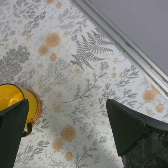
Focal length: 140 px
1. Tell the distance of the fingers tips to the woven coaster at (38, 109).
22.9 centimeters
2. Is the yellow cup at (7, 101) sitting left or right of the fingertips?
left
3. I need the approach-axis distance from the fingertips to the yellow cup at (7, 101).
11.3 centimeters
